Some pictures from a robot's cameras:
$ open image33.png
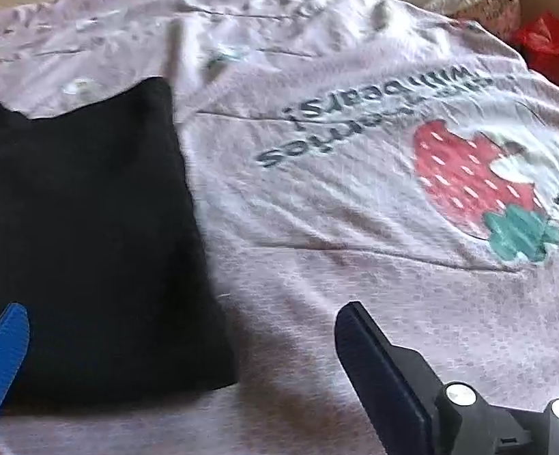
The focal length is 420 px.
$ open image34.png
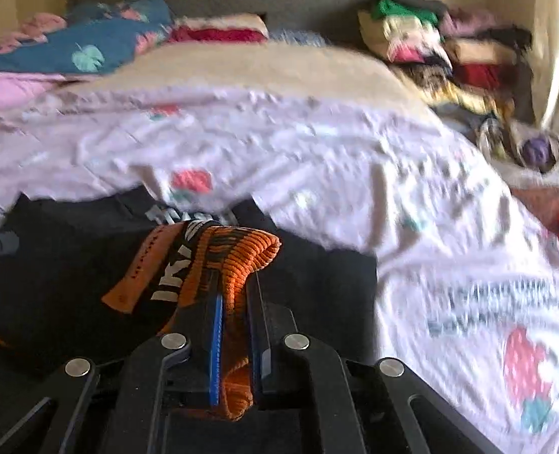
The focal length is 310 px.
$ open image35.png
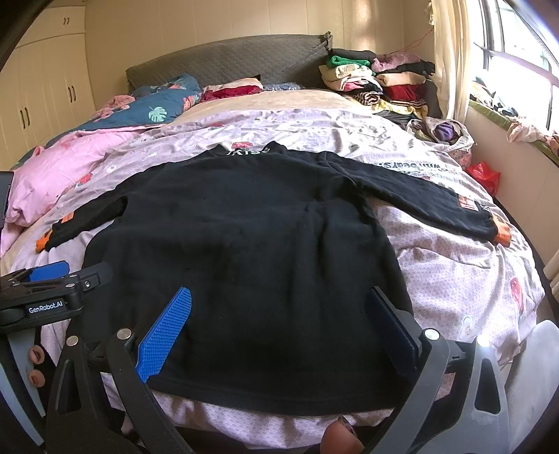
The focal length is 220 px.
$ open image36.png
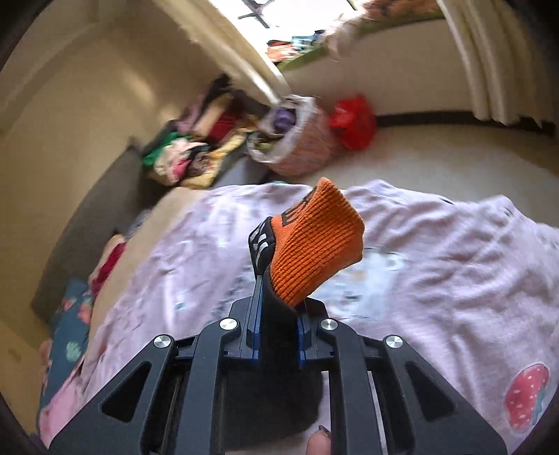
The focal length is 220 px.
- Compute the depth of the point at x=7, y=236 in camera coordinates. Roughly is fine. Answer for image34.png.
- About 18 centimetres.
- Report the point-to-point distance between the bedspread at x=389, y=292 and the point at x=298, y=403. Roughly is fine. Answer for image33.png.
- ~7 centimetres
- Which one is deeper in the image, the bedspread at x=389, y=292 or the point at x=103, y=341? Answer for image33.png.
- Farther: the bedspread at x=389, y=292
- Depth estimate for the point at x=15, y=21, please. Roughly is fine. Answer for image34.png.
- The camera is 144 centimetres from the point at x=15, y=21.
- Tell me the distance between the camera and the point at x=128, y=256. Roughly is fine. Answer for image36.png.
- Estimated at 106 centimetres.
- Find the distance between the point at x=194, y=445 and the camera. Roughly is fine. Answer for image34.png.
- Roughly 15 centimetres from the viewpoint.
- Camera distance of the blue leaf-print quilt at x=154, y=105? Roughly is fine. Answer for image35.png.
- Around 88 centimetres.
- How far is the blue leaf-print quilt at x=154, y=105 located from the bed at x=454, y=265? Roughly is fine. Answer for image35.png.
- The distance is about 133 centimetres.
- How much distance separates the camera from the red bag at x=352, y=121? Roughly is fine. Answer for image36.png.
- 109 centimetres from the camera.
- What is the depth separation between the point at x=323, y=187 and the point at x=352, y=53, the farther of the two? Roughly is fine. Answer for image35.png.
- Just about 92 centimetres.
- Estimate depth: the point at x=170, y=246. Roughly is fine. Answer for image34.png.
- Estimated at 17 centimetres.
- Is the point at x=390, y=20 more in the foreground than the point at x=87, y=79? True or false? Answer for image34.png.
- false
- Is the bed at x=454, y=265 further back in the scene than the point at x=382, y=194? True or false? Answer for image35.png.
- false
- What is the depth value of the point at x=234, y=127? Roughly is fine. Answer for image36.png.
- 148 centimetres or so.
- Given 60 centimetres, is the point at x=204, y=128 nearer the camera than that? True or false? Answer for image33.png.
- true
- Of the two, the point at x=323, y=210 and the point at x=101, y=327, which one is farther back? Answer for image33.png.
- The point at x=323, y=210, it's more distant.
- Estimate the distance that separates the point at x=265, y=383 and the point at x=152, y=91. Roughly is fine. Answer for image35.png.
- 214 centimetres or so.
